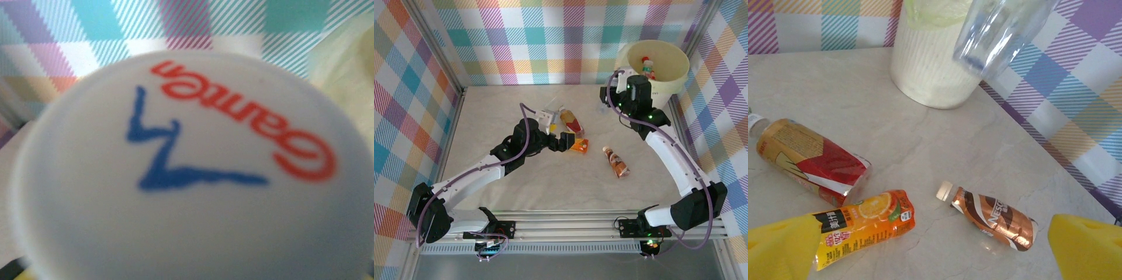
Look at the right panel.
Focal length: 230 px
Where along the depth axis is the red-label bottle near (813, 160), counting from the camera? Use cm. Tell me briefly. The red-label bottle near (813, 160) sits 28.6 centimetres from the camera.
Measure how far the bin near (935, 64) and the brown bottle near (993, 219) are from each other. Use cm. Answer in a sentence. Measured in 3D, the distance from the bin near (935, 64) to the brown bottle near (993, 219) is 30.2 centimetres.
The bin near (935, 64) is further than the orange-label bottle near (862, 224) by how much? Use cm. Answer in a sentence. The front-to-back separation from the orange-label bottle near (862, 224) back to the bin near (935, 64) is 19.0 centimetres.
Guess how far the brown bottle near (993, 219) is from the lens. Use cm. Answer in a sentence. From the lens, the brown bottle near (993, 219) is about 34.8 centimetres away.
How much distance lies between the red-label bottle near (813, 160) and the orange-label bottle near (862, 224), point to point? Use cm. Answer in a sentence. Going straight from the red-label bottle near (813, 160) to the orange-label bottle near (862, 224) covers 10.1 centimetres.
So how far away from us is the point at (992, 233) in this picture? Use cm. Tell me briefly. The point at (992, 233) sits 35.4 centimetres from the camera.
